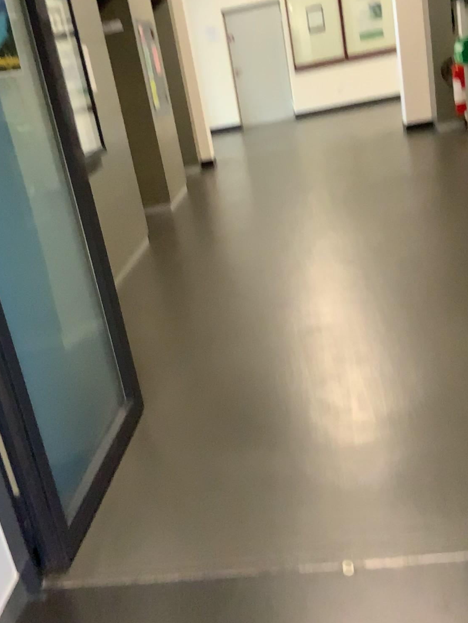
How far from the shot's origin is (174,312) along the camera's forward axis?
12.8 feet

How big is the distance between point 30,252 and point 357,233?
3036 millimetres

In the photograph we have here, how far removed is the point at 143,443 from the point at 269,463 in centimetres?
53

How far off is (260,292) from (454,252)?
1183 mm

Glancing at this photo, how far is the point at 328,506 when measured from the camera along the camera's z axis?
6.83 ft

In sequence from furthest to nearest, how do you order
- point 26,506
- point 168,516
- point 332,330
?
point 332,330 → point 168,516 → point 26,506

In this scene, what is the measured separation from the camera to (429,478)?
2123 millimetres

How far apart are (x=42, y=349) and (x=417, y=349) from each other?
5.30ft

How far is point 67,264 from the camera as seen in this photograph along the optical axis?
7.78 ft

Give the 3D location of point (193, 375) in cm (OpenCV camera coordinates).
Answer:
(-18, 29, 309)

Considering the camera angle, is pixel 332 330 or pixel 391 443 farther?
pixel 332 330

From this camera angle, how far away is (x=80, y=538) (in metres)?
2.12

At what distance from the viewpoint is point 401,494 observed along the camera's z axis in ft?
6.82

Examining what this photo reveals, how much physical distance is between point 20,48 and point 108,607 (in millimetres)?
1736

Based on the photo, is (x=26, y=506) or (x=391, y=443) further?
(x=391, y=443)

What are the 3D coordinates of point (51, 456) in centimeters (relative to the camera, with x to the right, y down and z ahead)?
(-57, 45, 210)

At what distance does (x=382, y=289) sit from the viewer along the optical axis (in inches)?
143

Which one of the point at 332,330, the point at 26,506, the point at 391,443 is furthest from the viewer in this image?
the point at 332,330

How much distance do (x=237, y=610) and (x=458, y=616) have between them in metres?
0.54

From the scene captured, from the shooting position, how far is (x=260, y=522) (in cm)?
207

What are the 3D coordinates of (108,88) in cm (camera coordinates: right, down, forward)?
(-91, -163, 482)

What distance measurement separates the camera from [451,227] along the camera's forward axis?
4.45m

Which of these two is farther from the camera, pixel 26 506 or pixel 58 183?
pixel 58 183
